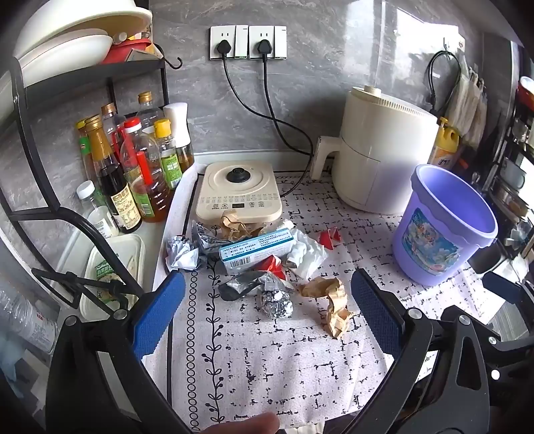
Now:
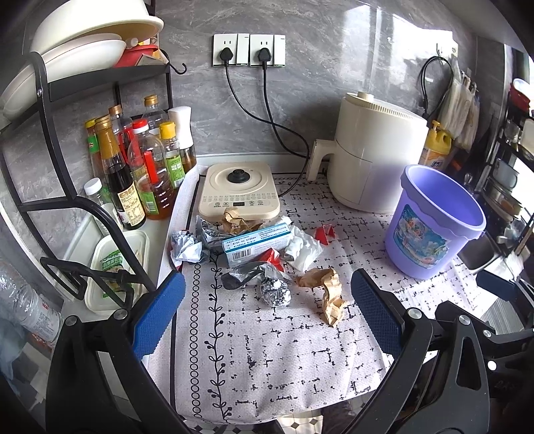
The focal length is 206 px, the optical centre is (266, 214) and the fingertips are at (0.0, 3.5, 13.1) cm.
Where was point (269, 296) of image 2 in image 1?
[270, 308]
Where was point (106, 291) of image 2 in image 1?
[97, 304]
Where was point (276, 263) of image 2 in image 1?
[277, 271]
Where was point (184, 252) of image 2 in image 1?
[179, 260]
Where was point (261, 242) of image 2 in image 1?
[261, 249]
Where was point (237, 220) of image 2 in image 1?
[235, 225]
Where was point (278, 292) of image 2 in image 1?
[279, 304]
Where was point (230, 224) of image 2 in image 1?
[228, 229]
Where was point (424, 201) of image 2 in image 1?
[436, 204]
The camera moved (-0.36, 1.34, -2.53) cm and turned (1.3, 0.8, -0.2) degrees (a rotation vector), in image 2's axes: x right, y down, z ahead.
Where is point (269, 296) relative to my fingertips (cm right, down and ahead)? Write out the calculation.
Same point in image 1: (270, 308)
Lens distortion: too large to triangulate
Depth by eye ≈ 27.0 cm
Right of the camera ≈ 0.4 cm
Down from the camera ≈ 11.4 cm
From the fingertips = (right, down, depth) - fingertips = (0.4, 11.4, 27.0) - (0.0, 3.5, 13.1) = (0.4, 7.9, 13.9) cm
Between the fingers? no
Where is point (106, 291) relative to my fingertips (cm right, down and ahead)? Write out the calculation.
Same point in image 1: (97, 304)
Lens distortion: too large to triangulate
Depth by eye ≈ 18.0 cm
Right of the camera ≈ -19.5 cm
Down from the camera ≈ 9.5 cm
From the fingertips = (right, down, depth) - fingertips = (-19.5, 9.5, 18.0) - (0.0, 3.5, 13.1) = (-19.5, 6.0, 4.9) cm
Between the fingers? no
